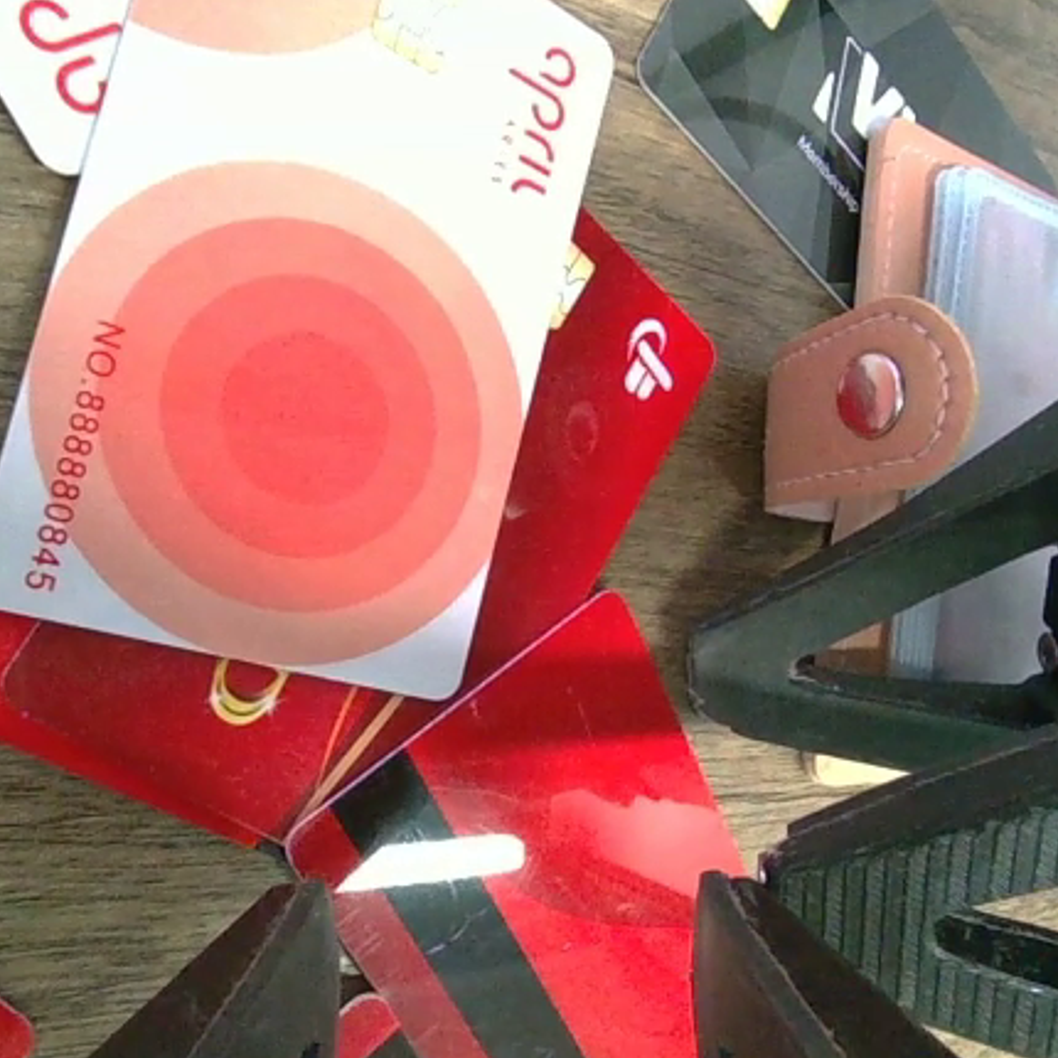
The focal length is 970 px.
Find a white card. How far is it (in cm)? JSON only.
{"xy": [264, 441], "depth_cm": 10.3}
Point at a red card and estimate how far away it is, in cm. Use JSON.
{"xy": [515, 862], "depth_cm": 12.4}
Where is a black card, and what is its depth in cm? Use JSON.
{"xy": [778, 79], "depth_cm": 14.1}
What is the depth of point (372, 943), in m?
0.114
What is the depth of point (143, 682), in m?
0.099
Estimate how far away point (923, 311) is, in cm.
10.4
